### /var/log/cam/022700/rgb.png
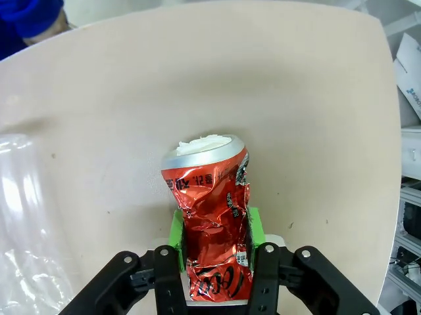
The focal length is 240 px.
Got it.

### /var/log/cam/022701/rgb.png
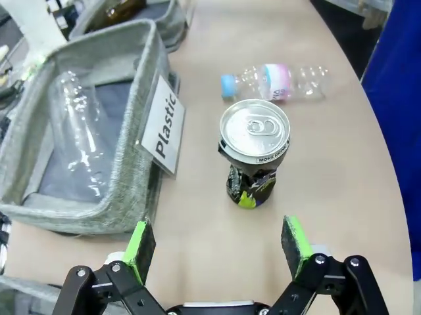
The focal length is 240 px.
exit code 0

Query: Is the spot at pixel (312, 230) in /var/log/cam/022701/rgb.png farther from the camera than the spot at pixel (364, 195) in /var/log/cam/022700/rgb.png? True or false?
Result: True
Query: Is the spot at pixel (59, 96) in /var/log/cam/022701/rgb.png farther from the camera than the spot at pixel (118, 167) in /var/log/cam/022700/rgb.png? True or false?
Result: True
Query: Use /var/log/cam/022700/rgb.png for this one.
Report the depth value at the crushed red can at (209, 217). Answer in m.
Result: Around 0.129 m
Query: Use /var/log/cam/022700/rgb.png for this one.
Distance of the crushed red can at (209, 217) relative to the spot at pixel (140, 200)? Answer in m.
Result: Around 0.066 m
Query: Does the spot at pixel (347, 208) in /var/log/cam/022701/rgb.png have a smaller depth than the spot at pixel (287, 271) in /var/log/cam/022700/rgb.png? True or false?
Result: False
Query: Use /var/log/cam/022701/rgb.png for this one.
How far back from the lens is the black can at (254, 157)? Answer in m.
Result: Around 0.171 m
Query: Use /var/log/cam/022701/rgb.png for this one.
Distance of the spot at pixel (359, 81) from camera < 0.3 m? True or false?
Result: False
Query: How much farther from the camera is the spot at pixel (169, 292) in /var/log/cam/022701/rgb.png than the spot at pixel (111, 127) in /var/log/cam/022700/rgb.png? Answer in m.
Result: 0.073 m
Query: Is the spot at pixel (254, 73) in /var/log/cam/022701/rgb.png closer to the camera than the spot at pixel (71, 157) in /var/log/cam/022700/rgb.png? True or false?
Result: False
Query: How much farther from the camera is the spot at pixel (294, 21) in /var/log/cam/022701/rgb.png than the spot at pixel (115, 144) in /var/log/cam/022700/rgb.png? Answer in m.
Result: 0.319 m
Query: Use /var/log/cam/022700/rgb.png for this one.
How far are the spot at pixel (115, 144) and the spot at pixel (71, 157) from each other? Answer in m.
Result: Around 0.038 m
